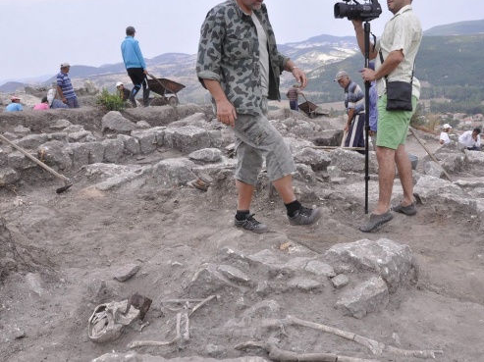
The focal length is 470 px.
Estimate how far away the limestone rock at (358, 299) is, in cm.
258.8
